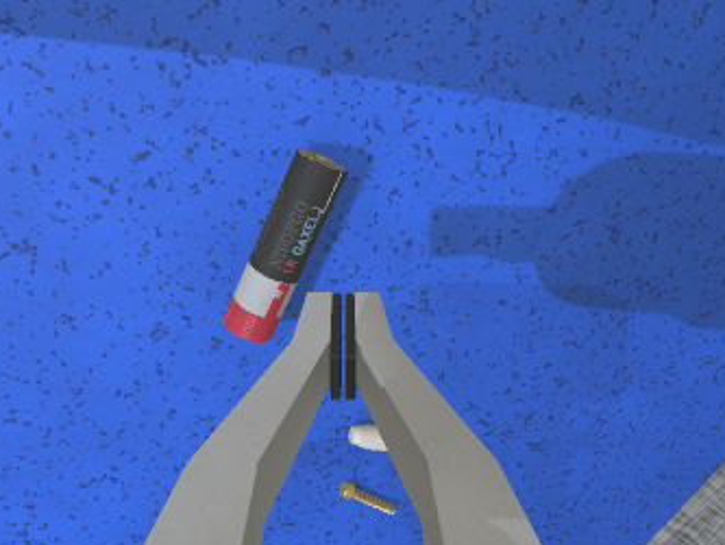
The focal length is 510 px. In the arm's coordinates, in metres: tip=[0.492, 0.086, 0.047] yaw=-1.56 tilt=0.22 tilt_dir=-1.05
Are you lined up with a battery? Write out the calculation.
Battery: pixel (284, 245)
Where the gripper would land: (311, 234)
Offset right in the picture ≈ -0.012 m
Offset up in the picture ≈ 0.003 m
Picture right, in the arm's axes = (cos(yaw), sin(yaw)) = (cos(-1.56), sin(-1.56)) = (0.011, -1.000)
Picture up, in the arm's axes = (-sin(yaw), cos(yaw)) = (1.000, 0.011)
Move = offset right · picture right + offset up · picture up = -0.012 · (0.011, -1.000) + 0.003 · (1.000, 0.011) = (0.003, 0.012) m
Goal = tip + move = (0.492, 0.086) + (0.003, 0.012) = (0.495, 0.098) m
Length of the move = √(0.003² + 0.012²) = 0.012 m
Lined up (within 0.02 m)? 0.012 < 0.02, so yes
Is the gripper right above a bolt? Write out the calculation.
Bolt: pixel (364, 498)
Where the gripper would land: (311, 234)
Offset right in the picture ≈ 0.020 m
Offset up in the picture ≈ -0.122 m
Picture right, in the arm's axes = (cos(yaw), sin(yaw)) = (cos(-1.56), sin(-1.56)) = (0.011, -1.000)
Picture up, in the arm's axes = (-sin(yaw), cos(yaw)) = (1.000, 0.011)
Move = offset right · picture right + offset up · picture up = 0.020 · (0.011, -1.000) + (-0.122) · (1.000, 0.011) = (-0.122, -0.021) m
Goal = tip + move = (0.492, 0.086) + (-0.122, -0.021) = (0.370, 0.065) m
Length of the move = √((-0.122)² + (-0.021)²) = 0.124 m
Lined up (within 0.02 m)? 0.124 ≥ 0.02, so no
